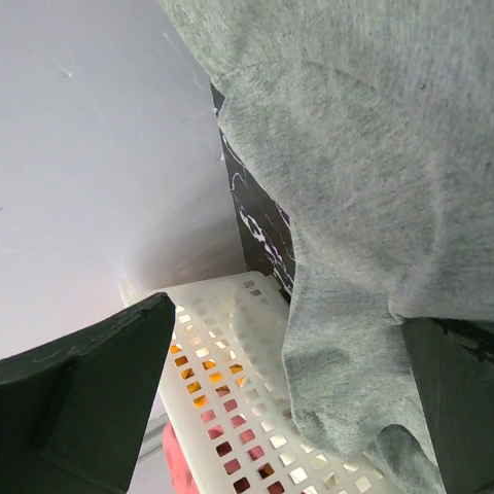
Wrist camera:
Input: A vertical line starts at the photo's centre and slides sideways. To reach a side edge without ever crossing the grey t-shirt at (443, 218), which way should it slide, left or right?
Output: Left.
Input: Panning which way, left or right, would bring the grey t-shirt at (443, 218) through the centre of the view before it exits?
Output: Right.
